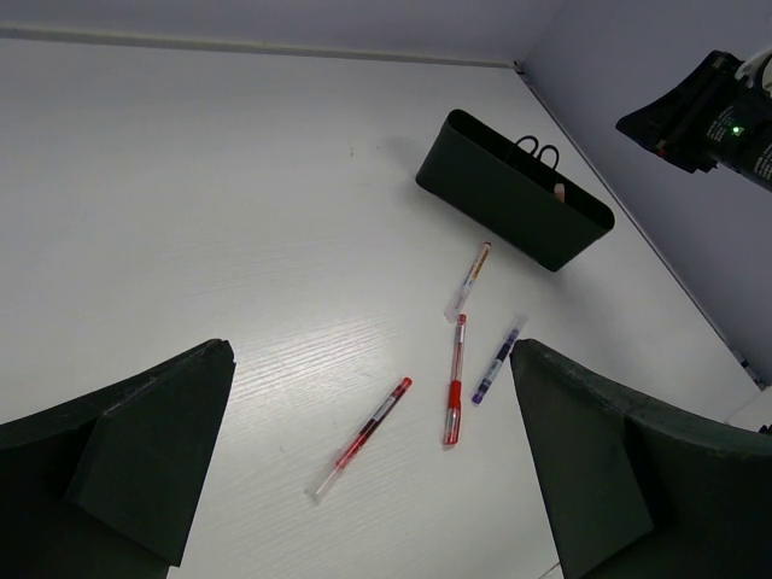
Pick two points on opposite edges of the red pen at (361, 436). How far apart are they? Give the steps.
Physical span ≈ 13.7 cm
Opposite edges: (312, 496), (409, 379)
Span in the image = sqrt((409 - 312)^2 + (496 - 379)^2) = 152 px
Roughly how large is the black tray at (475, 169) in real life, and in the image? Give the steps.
Physical span ≈ 22.8 cm
Opposite edges: (434, 142), (589, 244)
Span in the image = sqrt((589 - 434)^2 + (244 - 142)^2) = 186 px
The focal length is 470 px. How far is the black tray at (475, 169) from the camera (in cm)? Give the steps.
Depth = focal length * physical span / span in the image = 470 * 22.8 / 186 = 57.6 cm
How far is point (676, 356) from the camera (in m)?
0.64
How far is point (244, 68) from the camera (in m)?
0.61
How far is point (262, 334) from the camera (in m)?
0.43
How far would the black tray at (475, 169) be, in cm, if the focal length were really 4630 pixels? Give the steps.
Depth = focal length * physical span / span in the image = 4630 * 22.8 / 186 = 567.5 cm
